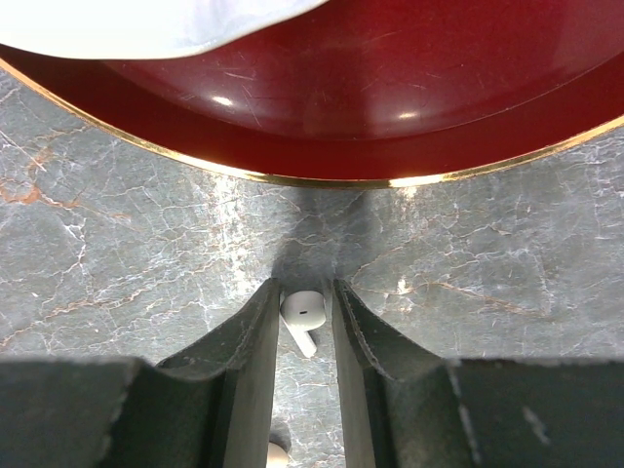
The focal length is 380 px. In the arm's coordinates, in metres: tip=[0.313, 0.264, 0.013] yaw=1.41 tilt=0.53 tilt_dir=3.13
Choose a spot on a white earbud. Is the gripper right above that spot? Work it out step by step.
White earbud: pixel (302, 312)
Where the gripper would land: (305, 284)
Error right in the picture ≈ -0.001 m
Error up in the picture ≈ -0.009 m
Picture right, in the arm's axes = (cos(yaw), sin(yaw)) = (cos(1.41), sin(1.41)) = (0.160, 0.987)
Picture up, in the arm's axes = (-sin(yaw), cos(yaw)) = (-0.987, 0.160)
Move = error right × picture right + error up × picture up = -0.001 × (0.160, 0.987) + (-0.009) × (-0.987, 0.160) = (0.009, -0.002) m
Goal = tip + move = (0.313, 0.264) + (0.009, -0.002) = (0.322, 0.262) m
Distance to move = √(0.009² + (-0.002)²) = 0.009 m
Lined up (within 0.02 m)? 0.009 < 0.02, so yes
